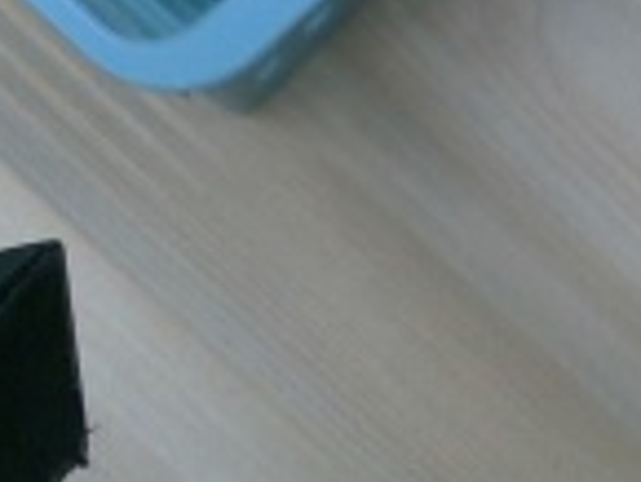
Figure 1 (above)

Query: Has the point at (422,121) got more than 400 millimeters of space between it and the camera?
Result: No.
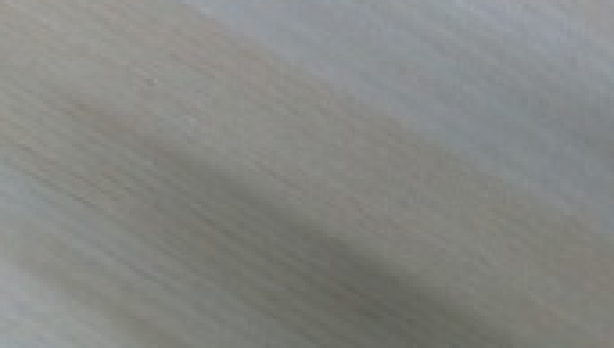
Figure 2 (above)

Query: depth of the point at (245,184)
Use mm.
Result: 145 millimeters.
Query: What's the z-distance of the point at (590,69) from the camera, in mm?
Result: 151 millimeters.
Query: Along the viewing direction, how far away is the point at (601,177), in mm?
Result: 150 millimeters.
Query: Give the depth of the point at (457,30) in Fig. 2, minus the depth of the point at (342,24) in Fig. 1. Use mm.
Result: -89 millimeters.
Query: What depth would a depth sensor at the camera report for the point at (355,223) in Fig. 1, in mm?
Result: 237 millimeters.
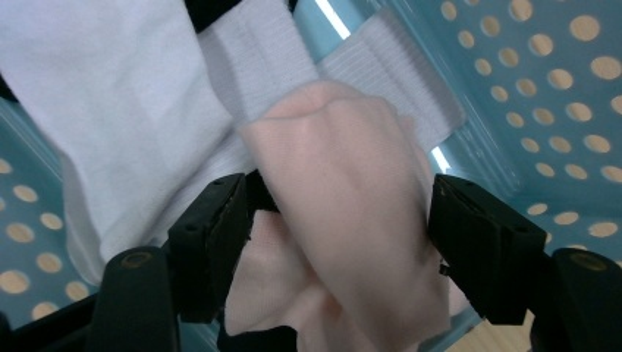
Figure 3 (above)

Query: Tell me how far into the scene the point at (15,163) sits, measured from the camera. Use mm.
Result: 136 millimeters.
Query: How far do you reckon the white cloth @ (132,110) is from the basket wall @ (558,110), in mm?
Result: 173 millimeters.
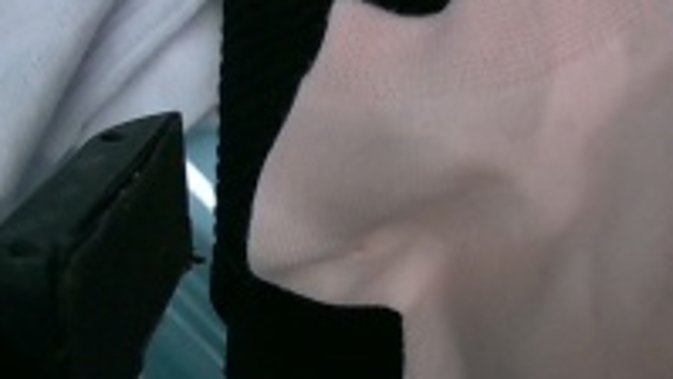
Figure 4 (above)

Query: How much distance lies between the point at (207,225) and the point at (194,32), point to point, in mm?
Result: 47 millimeters.
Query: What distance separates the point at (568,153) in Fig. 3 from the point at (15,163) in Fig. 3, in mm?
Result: 238 millimeters.
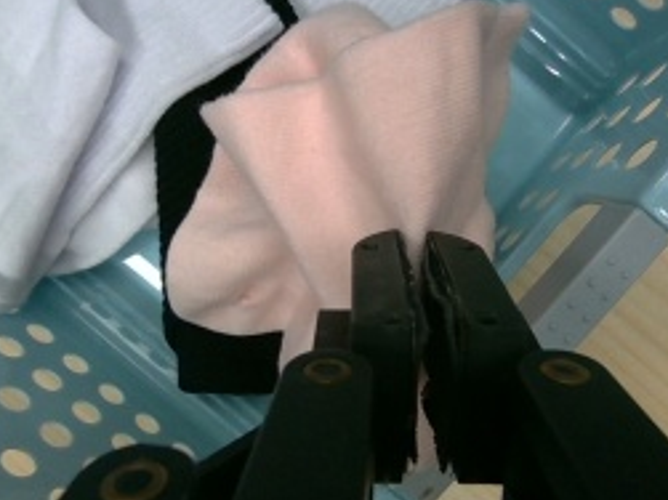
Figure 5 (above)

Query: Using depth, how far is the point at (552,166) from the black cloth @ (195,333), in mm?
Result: 124 millimeters.
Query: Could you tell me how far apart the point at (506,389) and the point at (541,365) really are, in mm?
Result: 6 millimeters.
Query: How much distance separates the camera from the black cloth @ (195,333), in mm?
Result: 184 millimeters.
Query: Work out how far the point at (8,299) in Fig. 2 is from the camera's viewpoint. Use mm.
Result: 141 millimeters.
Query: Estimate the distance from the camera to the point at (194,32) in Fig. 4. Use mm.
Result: 152 millimeters.
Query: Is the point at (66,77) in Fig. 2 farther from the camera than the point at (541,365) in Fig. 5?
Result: Yes.
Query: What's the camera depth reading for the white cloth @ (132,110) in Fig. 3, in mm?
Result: 129 millimeters.
